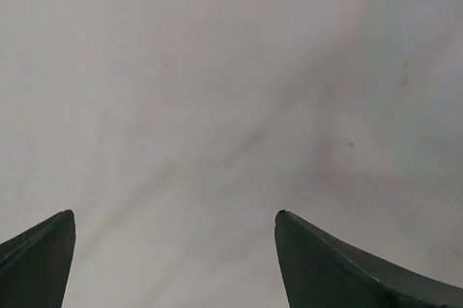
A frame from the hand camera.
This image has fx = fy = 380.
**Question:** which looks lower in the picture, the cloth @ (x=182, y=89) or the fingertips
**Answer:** The fingertips are lower in the picture.

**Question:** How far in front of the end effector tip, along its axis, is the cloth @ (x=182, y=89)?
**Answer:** The cloth @ (x=182, y=89): 11.2 cm.

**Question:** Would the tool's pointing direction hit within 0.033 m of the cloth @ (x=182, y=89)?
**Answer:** yes

